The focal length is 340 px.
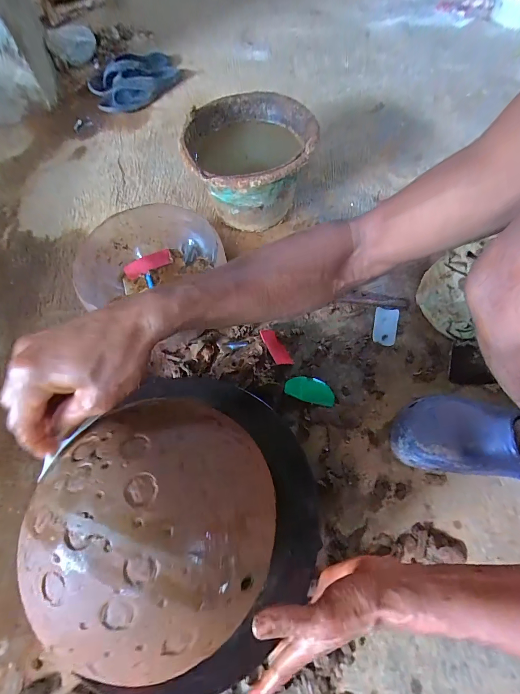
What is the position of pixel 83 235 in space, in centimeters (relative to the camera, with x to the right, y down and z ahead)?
(-39.0, -24.5, 73.9)

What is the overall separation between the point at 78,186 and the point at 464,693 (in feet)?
3.652

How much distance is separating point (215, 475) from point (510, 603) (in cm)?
25.5

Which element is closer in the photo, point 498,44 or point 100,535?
point 100,535

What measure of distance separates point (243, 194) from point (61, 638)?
601 millimetres

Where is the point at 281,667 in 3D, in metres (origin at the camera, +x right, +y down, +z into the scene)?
(0.020, 0.301, 0.315)

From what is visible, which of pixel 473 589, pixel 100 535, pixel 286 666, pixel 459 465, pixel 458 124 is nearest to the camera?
pixel 100 535

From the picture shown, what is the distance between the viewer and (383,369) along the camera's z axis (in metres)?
0.568

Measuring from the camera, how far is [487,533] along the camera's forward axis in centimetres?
46.1

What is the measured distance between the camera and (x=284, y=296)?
1.046ft

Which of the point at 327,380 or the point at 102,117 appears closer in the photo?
the point at 327,380

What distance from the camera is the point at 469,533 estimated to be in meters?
0.462

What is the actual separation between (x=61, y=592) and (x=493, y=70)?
1310 mm

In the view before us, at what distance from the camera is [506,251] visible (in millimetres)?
187

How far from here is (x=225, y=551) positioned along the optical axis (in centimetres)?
24.9

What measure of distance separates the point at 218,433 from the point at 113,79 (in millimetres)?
1177

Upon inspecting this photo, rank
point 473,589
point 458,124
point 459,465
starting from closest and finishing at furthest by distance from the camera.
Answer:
point 473,589 → point 459,465 → point 458,124

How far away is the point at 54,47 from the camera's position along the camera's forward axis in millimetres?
1127

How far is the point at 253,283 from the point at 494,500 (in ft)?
1.558

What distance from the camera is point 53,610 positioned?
22.5 cm

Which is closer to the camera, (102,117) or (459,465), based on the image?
(459,465)

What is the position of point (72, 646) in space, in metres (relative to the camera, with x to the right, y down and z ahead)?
(-0.125, 0.199, 0.224)

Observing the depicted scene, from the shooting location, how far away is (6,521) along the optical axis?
48.7 centimetres
